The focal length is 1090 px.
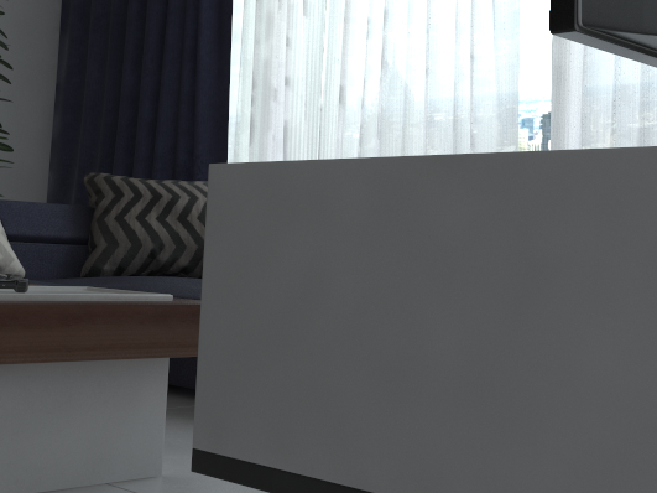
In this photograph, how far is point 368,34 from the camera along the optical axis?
490 cm

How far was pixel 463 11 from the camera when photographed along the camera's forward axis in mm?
4539

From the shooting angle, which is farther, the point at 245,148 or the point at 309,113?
the point at 245,148

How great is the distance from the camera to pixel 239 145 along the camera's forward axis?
549 centimetres

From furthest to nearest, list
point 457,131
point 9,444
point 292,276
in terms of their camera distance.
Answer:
1. point 457,131
2. point 9,444
3. point 292,276

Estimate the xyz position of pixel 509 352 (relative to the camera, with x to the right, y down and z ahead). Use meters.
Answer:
(0.09, 0.05, 0.57)

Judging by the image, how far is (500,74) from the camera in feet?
14.4

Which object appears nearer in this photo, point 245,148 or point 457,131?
point 457,131

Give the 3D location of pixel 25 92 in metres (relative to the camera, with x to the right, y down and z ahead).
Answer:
(-1.81, -0.91, 6.43)

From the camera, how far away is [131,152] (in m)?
6.04

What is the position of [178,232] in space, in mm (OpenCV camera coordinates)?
(-596, -58, 4369)

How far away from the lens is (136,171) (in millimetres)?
5884

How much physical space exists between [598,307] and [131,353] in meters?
1.60

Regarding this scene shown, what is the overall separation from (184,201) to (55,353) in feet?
8.41

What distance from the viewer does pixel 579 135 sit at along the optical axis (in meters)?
4.12

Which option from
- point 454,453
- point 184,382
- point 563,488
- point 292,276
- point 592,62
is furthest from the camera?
point 592,62

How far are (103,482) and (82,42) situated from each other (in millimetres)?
4723

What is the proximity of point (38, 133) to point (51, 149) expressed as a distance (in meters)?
0.12

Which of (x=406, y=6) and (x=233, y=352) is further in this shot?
(x=406, y=6)

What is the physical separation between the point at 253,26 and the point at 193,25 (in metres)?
0.39

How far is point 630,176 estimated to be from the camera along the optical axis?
523mm

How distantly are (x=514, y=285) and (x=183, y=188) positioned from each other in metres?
4.02

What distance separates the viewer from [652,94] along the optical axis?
3862 mm
